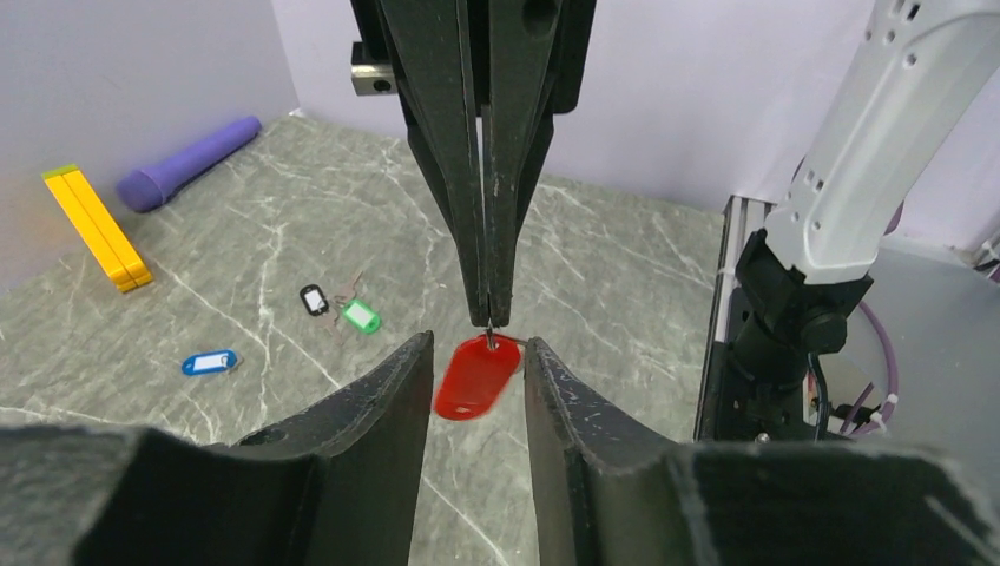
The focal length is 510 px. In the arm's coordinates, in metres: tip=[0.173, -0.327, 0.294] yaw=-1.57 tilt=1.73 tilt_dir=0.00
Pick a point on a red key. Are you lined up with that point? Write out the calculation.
Red key: pixel (472, 380)
Where the gripper would land if lowered straight down: (478, 381)
Error right in the picture ≈ -0.002 m
Error up in the picture ≈ 0.004 m
Picture right, in the arm's axes = (cos(yaw), sin(yaw)) = (cos(-1.57), sin(-1.57)) = (0.001, -1.000)
Picture up, in the arm's axes = (-sin(yaw), cos(yaw)) = (1.000, 0.001)
Move = error right * picture right + error up * picture up = -0.002 * (0.001, -1.000) + 0.004 * (1.000, 0.001) = (0.004, 0.002) m
Goal = tip + move = (0.173, -0.327) + (0.004, 0.002) = (0.177, -0.325) m
Length of the move = sqrt(0.004^2 + 0.002^2) = 0.004 m
Lined up (within 0.02 m)? 0.004 < 0.02, so yes
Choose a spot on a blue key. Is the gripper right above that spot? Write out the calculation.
Blue key: pixel (209, 362)
Where the gripper would land if lowered straight down: (478, 381)
Error right in the picture ≈ -0.265 m
Error up in the picture ≈ 0.205 m
Picture right, in the arm's axes = (cos(yaw), sin(yaw)) = (cos(-1.57), sin(-1.57)) = (0.001, -1.000)
Picture up, in the arm's axes = (-sin(yaw), cos(yaw)) = (1.000, 0.001)
Move = error right * picture right + error up * picture up = -0.265 * (0.001, -1.000) + 0.205 * (1.000, 0.001) = (0.205, 0.265) m
Goal = tip + move = (0.173, -0.327) + (0.205, 0.265) = (0.378, -0.062) m
Length of the move = sqrt(0.205^2 + 0.265^2) = 0.335 m
Lined up (within 0.02 m)? 0.335 >= 0.02, so no
